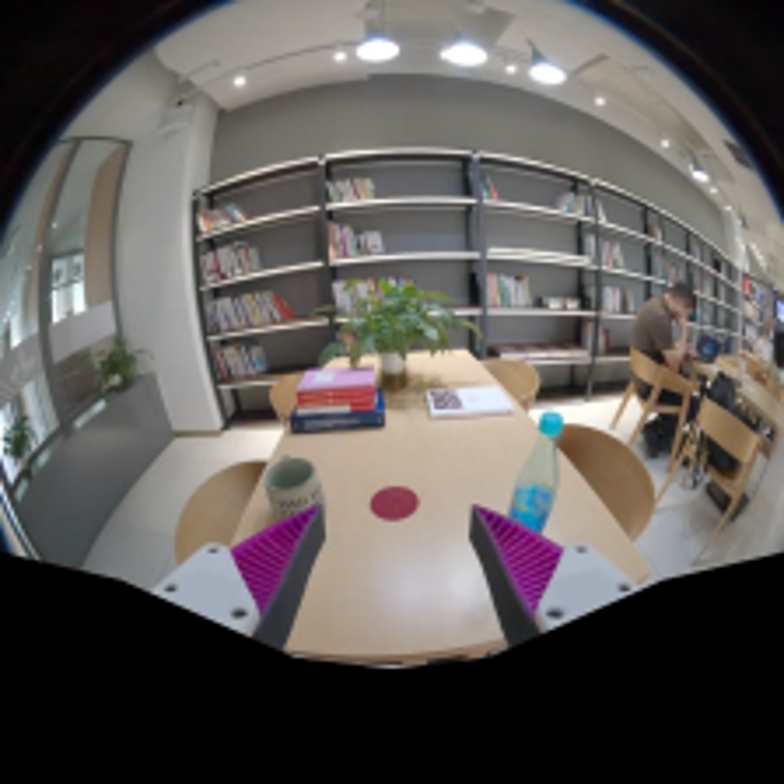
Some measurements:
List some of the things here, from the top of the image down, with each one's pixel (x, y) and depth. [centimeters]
metal bookshelf: [544, 218], 207.8 cm
green potted plant: [390, 323], 88.4 cm
wooden chair: [519, 379], 124.5 cm
wooden chair: [285, 393], 120.7 cm
book: [470, 400], 88.2 cm
book: [355, 418], 78.7 cm
wooden chair: [617, 477], 61.3 cm
clear plastic bottle: [537, 484], 35.4 cm
ceramic mug: [292, 484], 54.1 cm
red round coaster: [393, 502], 53.3 cm
wooden chair: [215, 509], 59.7 cm

